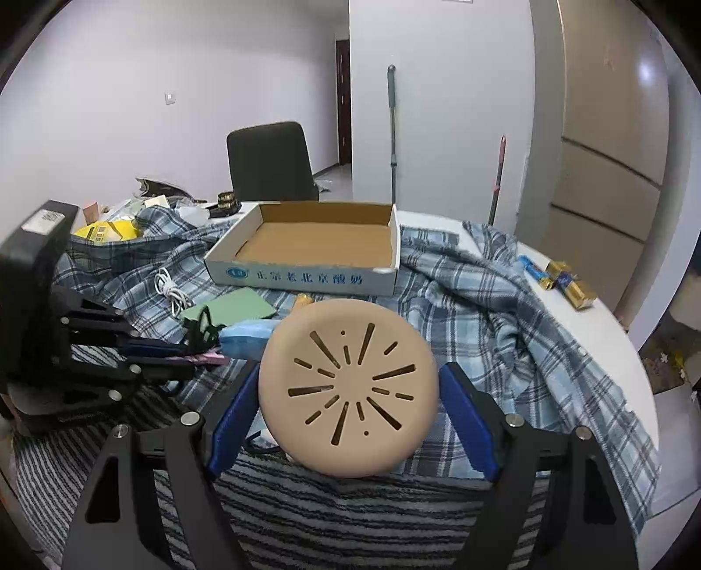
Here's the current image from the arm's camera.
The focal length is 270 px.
estimated depth of the tan round slotted disc located at column 351, row 390 (centimetres) = 10.4
farther from lens, the open cardboard tray located at column 316, row 246 or the spot at column 459, row 137 = spot at column 459, row 137
more remote of the striped cloth located at column 333, row 513 and the chair located at column 272, row 162 = chair
